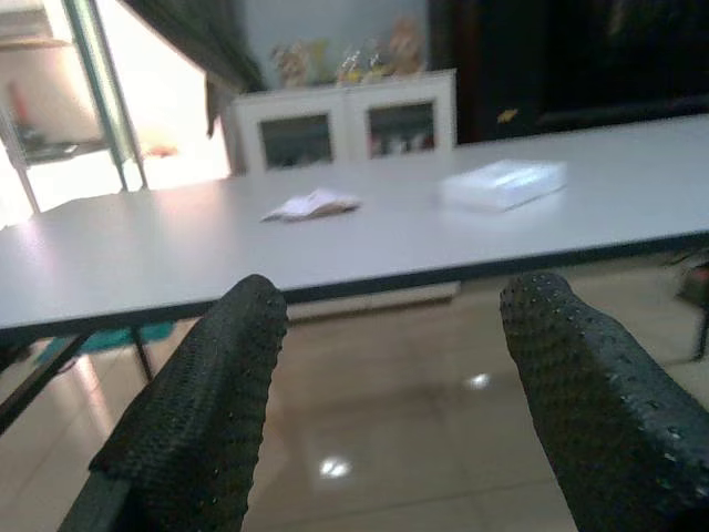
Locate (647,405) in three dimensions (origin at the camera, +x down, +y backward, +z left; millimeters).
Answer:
(19, -59, -39)

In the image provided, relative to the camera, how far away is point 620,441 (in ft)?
0.200

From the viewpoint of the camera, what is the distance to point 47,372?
77.3cm

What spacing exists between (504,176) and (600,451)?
560 millimetres

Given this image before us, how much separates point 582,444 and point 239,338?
58mm

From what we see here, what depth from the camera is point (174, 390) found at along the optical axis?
6.4 centimetres

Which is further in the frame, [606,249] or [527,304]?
[606,249]

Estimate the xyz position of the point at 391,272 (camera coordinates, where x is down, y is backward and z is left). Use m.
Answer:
(0.008, -0.419, -0.033)

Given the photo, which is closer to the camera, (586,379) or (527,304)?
(586,379)

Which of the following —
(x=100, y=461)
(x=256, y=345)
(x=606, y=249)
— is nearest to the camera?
(x=100, y=461)

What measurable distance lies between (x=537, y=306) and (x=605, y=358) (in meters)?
0.021

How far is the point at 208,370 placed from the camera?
66 mm

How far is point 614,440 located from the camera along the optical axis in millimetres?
62

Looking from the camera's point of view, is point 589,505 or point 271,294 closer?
point 589,505

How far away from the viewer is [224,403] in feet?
0.216

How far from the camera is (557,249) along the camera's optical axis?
0.424m

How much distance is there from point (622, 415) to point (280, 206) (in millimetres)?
657

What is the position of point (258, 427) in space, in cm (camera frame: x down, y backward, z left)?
(3.1, -8.3, 1.8)

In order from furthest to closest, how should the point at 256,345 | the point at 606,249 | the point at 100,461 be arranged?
the point at 606,249, the point at 256,345, the point at 100,461

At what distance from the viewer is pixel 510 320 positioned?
0.100 metres

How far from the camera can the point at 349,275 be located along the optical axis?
0.421m
